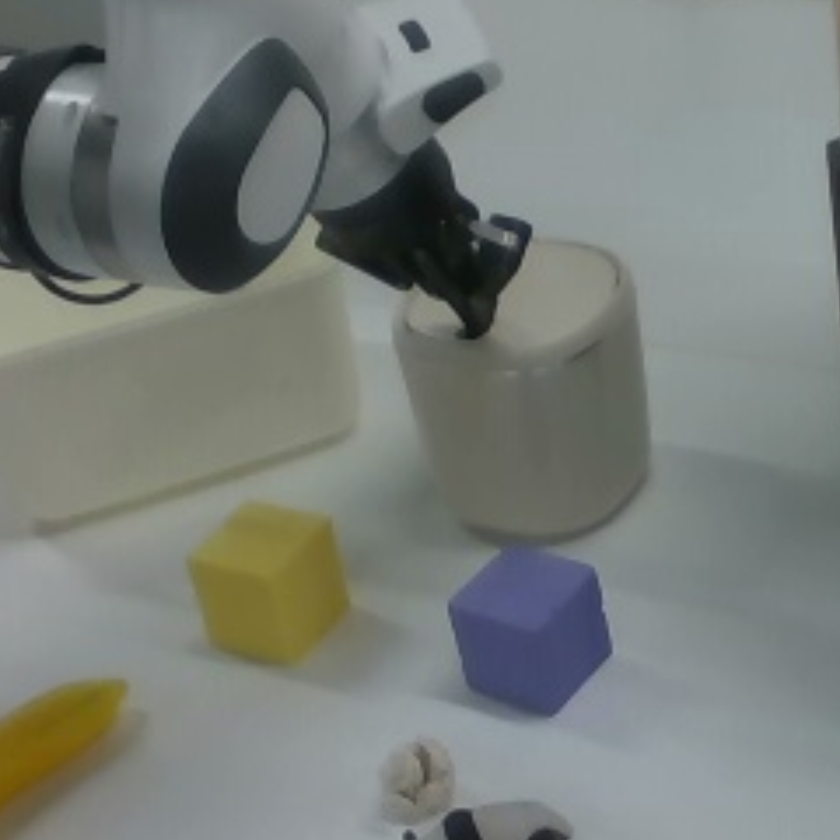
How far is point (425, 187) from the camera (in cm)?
106.3
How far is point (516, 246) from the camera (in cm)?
110.8
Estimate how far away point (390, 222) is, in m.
1.06
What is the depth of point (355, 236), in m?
1.07
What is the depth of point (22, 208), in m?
0.92
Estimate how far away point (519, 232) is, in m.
1.11
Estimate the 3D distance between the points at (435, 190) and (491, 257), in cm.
5.9
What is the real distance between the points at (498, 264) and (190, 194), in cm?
24.7
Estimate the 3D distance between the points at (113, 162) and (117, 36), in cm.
5.4
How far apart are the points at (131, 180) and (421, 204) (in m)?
0.20
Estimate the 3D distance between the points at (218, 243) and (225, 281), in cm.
2.7
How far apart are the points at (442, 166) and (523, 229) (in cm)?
5.9
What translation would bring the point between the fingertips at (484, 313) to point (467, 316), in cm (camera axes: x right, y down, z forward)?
-0.9, 0.3, -1.6
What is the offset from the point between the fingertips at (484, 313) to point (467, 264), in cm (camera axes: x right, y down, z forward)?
-0.7, -2.4, -4.4
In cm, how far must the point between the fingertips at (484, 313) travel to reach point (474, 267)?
5.4
